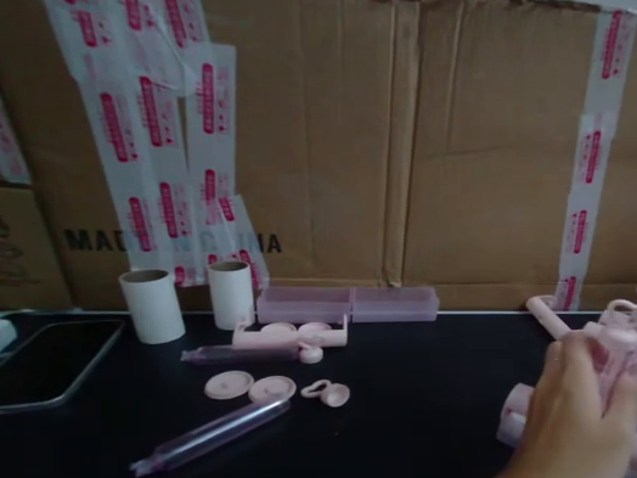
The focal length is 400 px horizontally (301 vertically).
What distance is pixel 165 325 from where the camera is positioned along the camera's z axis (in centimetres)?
50.8

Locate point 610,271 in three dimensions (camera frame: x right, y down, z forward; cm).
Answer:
(43.3, 6.4, 49.9)

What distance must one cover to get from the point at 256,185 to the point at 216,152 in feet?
0.191

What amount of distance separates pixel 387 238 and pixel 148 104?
11.98 inches

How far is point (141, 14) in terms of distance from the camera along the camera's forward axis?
44.4 centimetres

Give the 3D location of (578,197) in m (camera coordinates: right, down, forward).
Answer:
(0.340, -0.077, 0.461)

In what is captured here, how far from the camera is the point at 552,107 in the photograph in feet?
1.381

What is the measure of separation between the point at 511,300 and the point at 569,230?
164 millimetres

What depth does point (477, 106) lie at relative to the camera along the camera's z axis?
43.4 cm

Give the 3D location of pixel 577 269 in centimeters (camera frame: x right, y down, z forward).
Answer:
(37.5, 5.7, 50.3)

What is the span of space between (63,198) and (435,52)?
1.498 feet

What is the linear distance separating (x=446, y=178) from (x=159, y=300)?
1.219 feet

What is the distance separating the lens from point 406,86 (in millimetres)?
437

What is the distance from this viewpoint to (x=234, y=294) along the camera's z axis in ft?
1.709

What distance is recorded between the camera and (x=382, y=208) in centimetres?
49.9

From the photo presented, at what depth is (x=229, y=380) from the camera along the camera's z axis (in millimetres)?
413

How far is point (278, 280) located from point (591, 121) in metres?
0.483

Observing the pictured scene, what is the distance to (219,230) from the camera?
53.8cm
